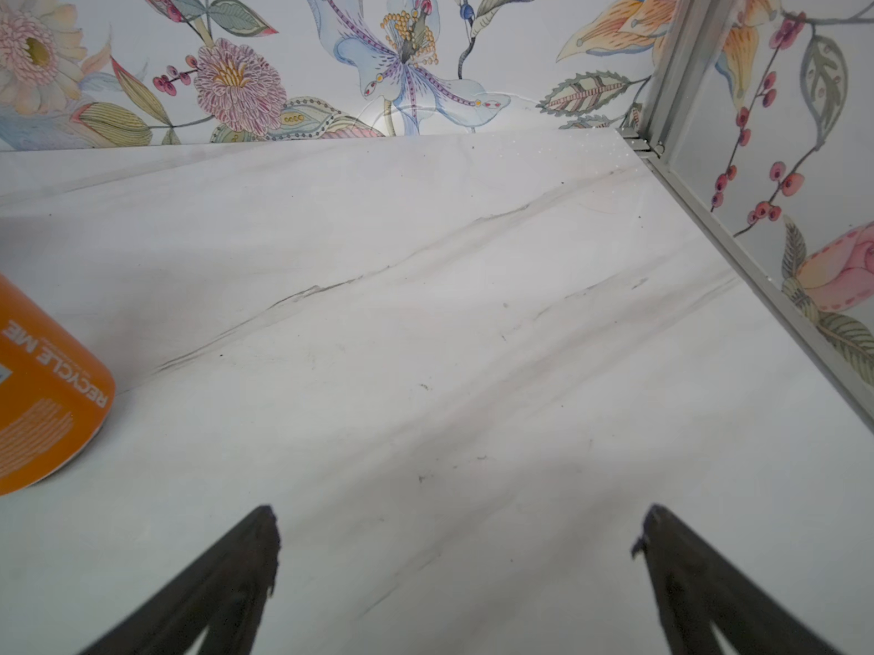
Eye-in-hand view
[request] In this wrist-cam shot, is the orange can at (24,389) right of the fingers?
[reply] no
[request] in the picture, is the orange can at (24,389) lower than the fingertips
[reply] no
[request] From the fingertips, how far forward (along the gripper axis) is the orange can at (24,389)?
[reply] 0.054 metres
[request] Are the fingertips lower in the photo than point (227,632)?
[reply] no
